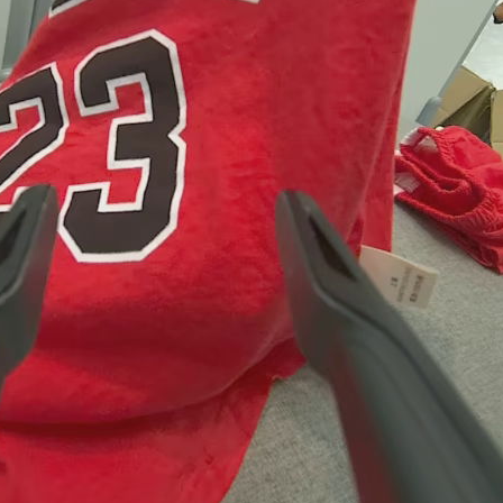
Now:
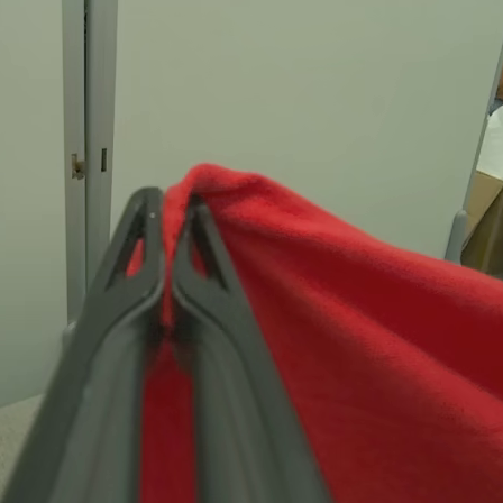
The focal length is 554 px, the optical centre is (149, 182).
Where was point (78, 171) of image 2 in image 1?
out of view
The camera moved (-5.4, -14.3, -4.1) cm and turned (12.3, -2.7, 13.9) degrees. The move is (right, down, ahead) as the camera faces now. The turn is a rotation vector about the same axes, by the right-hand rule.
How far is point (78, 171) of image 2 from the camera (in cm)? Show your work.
Same point in image 1: out of view, so can't triangulate
Depth ≈ 71.1 cm
